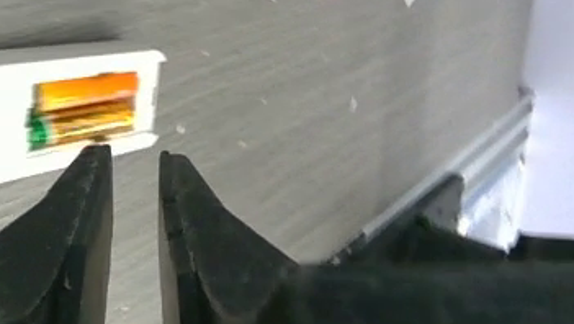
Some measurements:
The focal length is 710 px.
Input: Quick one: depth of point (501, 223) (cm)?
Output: That's 78.7 cm.
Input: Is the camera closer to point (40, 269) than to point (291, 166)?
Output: yes
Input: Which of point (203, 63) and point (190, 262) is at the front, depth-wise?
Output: Going with point (190, 262).
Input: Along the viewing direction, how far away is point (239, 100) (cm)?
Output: The camera is 32.6 cm from point (239, 100).
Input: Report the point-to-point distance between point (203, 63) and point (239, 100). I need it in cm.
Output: About 3.7 cm apart.
